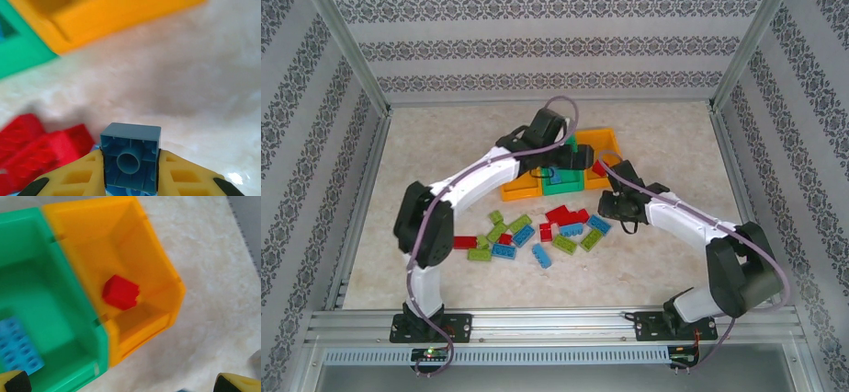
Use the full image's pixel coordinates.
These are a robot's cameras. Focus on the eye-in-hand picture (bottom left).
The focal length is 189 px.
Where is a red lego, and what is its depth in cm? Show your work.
Position in the image: (120, 292)
Edges: (104, 285), (136, 300)
Span in pixels = √((136 - 104)² + (300 - 285)²) = 35 px
Real span ≈ 4.9 cm
Depth = focal length · real span / span in pixels = 189 · 4.9 / 35 = 26.5 cm
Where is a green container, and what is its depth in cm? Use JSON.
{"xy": [61, 253], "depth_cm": 17.7}
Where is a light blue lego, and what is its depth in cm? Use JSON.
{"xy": [15, 347], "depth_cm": 19.2}
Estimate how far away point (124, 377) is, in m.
0.263
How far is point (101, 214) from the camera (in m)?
0.228
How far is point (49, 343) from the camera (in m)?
0.228
